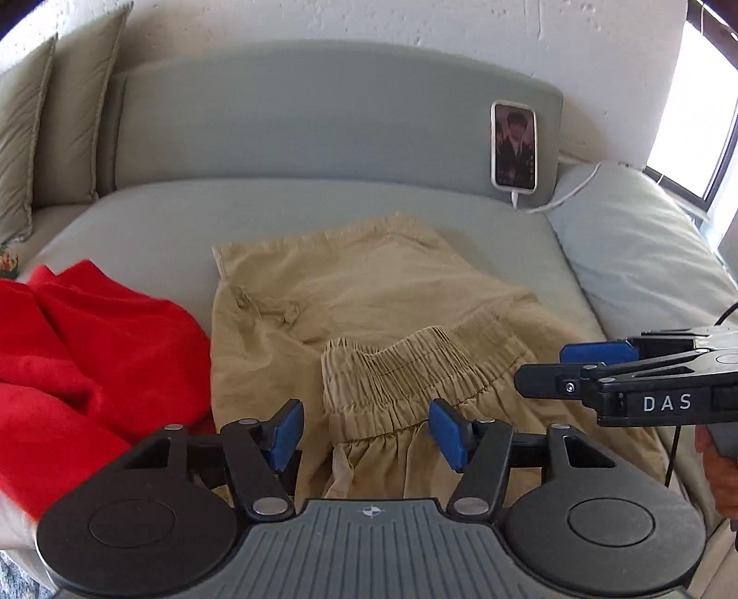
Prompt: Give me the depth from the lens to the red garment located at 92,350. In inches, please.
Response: Depth: 6.6 inches.

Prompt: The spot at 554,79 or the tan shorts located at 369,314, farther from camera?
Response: It's the spot at 554,79.

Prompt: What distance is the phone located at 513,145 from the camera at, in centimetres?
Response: The depth is 50.8 centimetres.

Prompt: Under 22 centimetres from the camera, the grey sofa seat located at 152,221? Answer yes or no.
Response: no

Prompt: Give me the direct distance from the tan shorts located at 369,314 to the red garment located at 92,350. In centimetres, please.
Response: It comes to 21.5 centimetres.

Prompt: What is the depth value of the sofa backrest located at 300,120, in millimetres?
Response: 510 millimetres, roughly.

